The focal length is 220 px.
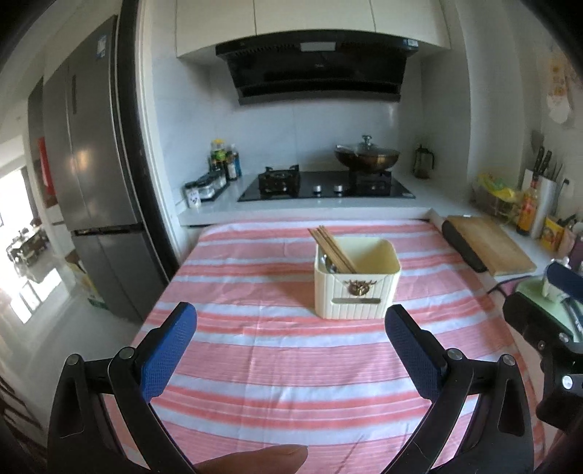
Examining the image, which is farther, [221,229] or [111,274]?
[111,274]

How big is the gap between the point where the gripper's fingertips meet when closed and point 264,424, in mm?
285

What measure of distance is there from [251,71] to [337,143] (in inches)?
25.00

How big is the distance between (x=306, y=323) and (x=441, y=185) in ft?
3.387

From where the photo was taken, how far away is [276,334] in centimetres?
42.3

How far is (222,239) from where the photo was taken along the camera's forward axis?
2.521 ft

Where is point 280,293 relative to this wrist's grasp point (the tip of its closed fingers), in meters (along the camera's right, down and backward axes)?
(-0.021, 0.088, -0.391)

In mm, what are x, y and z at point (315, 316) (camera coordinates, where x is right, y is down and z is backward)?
(54, 158, -456)

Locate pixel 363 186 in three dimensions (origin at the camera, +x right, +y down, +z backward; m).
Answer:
(0.331, -0.245, -0.957)

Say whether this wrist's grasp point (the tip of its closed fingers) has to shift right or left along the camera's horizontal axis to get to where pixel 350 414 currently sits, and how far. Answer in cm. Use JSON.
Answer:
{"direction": "right", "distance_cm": 9.5}

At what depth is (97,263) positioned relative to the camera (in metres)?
1.033

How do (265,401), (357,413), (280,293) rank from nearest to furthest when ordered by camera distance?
(357,413) < (265,401) < (280,293)

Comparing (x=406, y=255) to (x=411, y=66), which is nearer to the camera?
(x=406, y=255)

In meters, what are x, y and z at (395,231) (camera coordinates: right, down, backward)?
(0.366, -0.035, -0.719)

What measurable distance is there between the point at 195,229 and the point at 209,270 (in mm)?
360

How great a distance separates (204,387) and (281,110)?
4.251 ft

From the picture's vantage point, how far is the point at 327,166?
127.4cm

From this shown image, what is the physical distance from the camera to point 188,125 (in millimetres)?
899

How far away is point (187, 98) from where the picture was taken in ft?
2.788

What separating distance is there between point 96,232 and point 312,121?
1382 mm

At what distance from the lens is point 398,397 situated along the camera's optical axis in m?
0.272

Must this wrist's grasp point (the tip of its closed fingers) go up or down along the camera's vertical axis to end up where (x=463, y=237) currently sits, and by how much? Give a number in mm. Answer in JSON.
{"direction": "up", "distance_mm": 47}

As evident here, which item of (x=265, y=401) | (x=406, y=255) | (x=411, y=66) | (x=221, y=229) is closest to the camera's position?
(x=265, y=401)

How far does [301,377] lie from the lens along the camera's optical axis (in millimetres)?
336

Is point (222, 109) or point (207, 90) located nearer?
point (207, 90)

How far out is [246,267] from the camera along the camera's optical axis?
0.619m

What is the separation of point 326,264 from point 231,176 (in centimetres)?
96.0
